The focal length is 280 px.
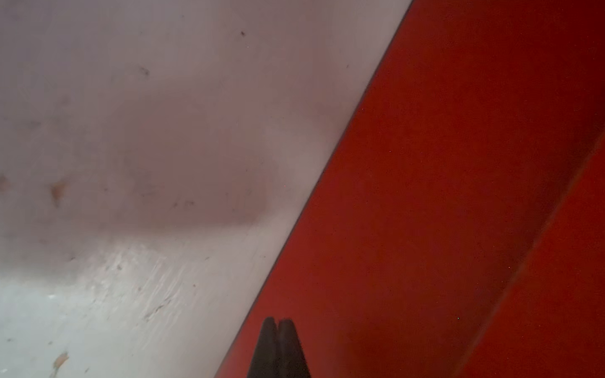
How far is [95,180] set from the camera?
0.081 m

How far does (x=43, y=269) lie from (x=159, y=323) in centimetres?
4.9

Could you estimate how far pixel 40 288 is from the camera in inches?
3.25

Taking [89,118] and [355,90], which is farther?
[355,90]

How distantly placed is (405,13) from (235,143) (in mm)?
98

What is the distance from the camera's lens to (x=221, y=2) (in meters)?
0.084

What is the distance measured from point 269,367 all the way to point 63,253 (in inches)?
2.83

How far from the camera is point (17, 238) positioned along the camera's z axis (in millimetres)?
74

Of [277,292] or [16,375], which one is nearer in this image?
[16,375]

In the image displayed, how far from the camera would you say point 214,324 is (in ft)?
0.439

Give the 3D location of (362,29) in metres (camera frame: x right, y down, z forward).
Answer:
(0.025, -0.064, 0.121)

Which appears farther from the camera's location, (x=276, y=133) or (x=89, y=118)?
(x=276, y=133)

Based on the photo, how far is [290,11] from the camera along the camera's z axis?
0.323 ft

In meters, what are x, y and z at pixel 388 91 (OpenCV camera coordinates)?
(0.037, -0.040, 0.127)

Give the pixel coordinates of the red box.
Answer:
[480,188]

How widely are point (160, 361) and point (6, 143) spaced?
0.335ft

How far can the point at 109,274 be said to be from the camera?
94 mm

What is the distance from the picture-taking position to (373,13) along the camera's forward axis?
0.122m
